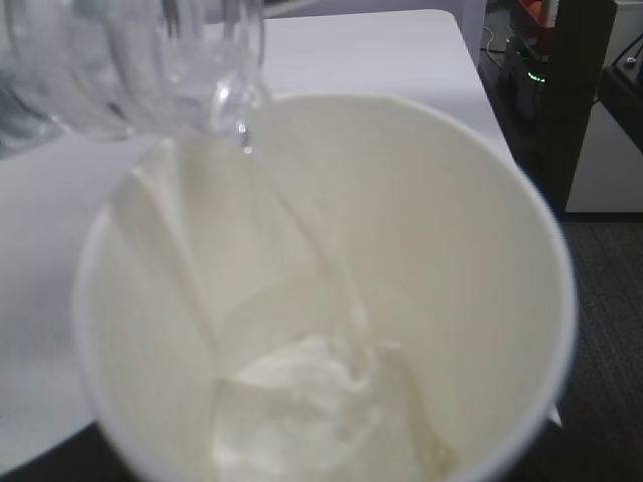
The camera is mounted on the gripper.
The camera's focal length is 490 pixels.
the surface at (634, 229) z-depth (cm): 129.0
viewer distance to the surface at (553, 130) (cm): 139.4
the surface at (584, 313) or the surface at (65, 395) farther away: surface at (584, 313)
